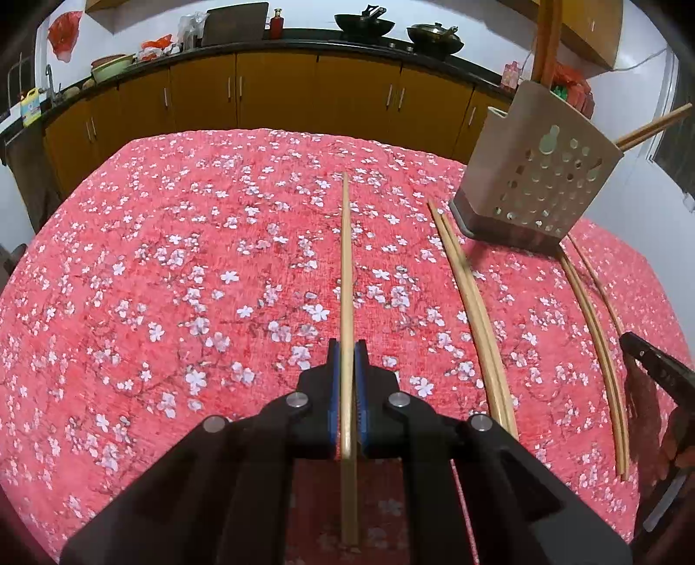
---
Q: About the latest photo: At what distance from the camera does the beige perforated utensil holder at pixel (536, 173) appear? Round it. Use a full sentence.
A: The beige perforated utensil holder at pixel (536, 173) appears at a camera distance of 6 inches.
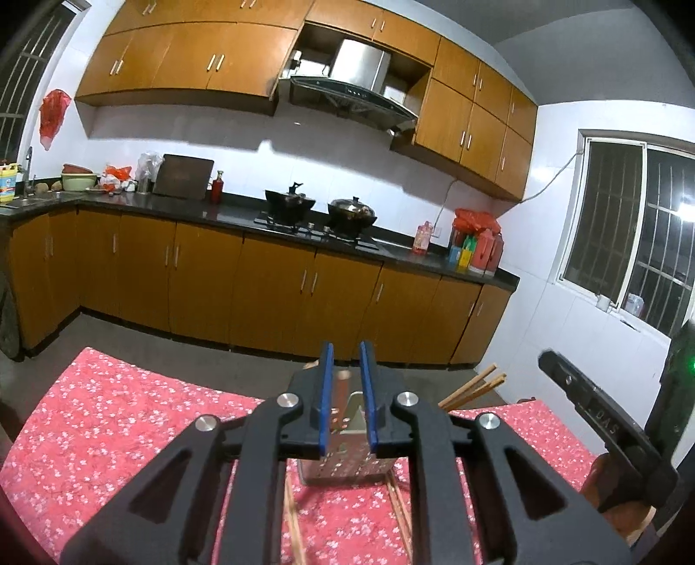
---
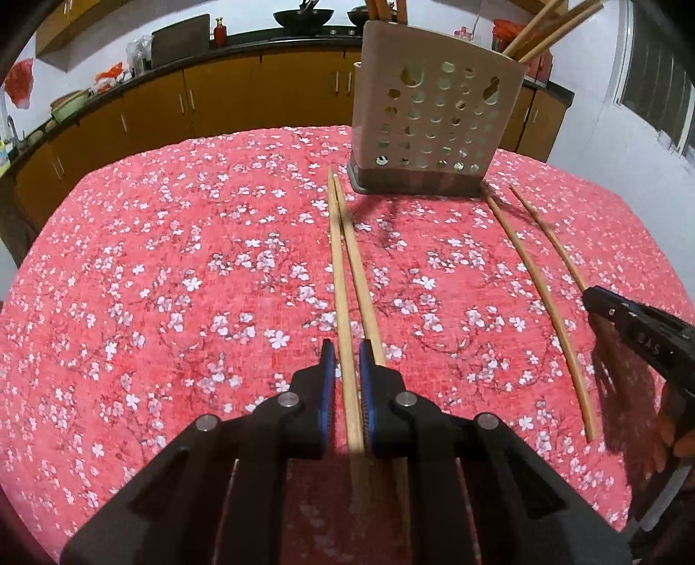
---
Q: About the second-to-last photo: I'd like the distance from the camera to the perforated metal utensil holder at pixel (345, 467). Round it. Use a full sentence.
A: Seen from the camera, the perforated metal utensil holder at pixel (345, 467) lies at a depth of 12 inches.
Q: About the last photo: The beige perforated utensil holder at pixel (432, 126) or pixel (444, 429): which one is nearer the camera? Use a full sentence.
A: In the depth comparison of the beige perforated utensil holder at pixel (432, 126) and pixel (444, 429), the closer one is pixel (444, 429).
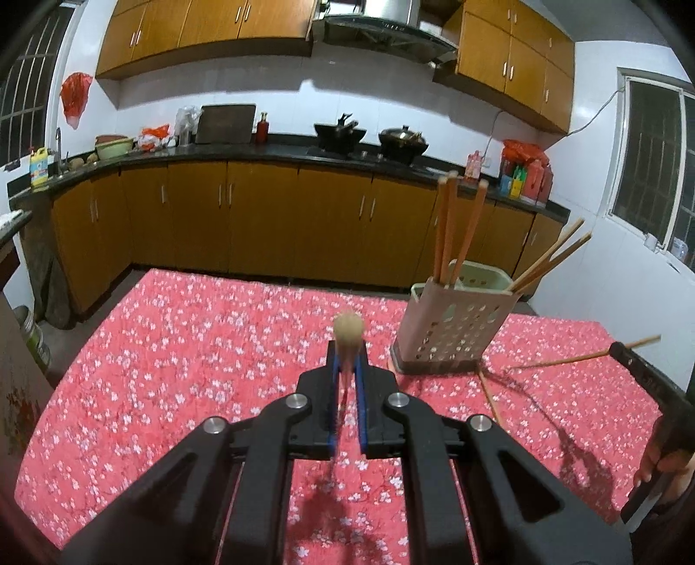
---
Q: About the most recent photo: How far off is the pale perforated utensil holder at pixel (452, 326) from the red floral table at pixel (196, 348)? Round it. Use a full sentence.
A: Measured point to point, the red floral table at pixel (196, 348) and the pale perforated utensil holder at pixel (452, 326) are 13 inches apart.
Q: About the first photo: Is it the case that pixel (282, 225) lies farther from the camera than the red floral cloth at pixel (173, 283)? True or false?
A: true
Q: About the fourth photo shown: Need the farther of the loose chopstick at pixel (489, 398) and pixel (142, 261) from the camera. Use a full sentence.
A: Looking at the loose chopstick at pixel (489, 398) and pixel (142, 261), the one further back is pixel (142, 261).
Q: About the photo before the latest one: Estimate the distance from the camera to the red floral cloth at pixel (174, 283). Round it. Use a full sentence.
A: The depth of the red floral cloth at pixel (174, 283) is 6 inches.
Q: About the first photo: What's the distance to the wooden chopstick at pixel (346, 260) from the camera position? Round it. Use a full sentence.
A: The wooden chopstick at pixel (346, 260) has a depth from the camera of 7 inches.
